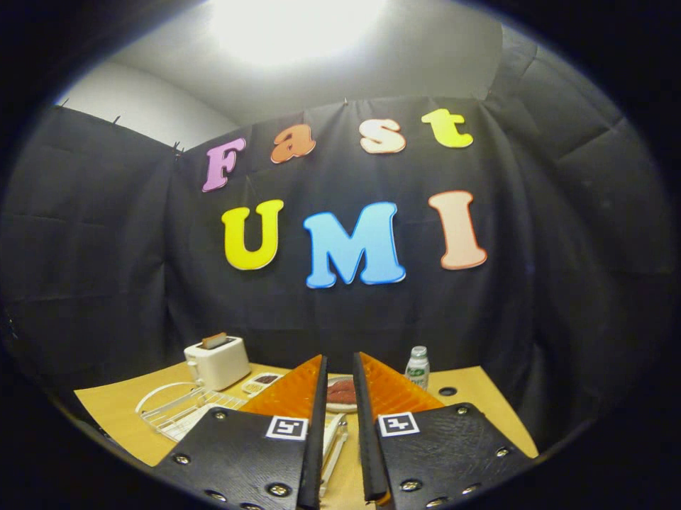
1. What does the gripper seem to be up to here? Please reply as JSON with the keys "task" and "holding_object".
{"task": "reaching over a table set with a toaster and other kitchen items", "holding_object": false}
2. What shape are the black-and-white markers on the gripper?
Roughly square
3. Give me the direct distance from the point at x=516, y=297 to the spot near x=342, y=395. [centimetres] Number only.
68.9
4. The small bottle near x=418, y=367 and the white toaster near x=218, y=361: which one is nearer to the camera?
small bottle
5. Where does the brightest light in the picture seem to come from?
Overhead, near the ceiling
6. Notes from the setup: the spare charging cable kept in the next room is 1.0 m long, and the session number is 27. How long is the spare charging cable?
1.0 m
